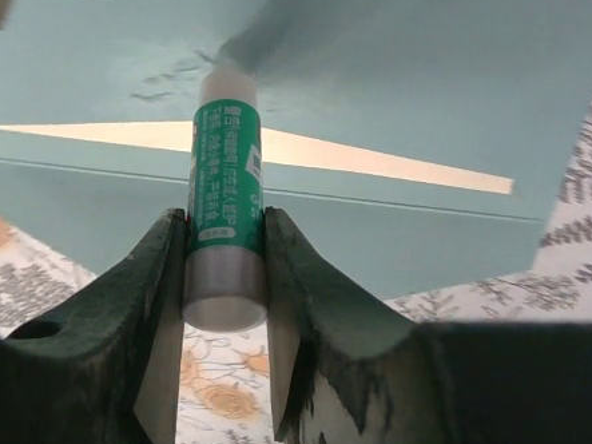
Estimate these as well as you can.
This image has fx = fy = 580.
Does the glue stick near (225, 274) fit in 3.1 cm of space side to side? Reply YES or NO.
YES
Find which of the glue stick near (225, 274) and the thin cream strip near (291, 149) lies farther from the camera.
the thin cream strip
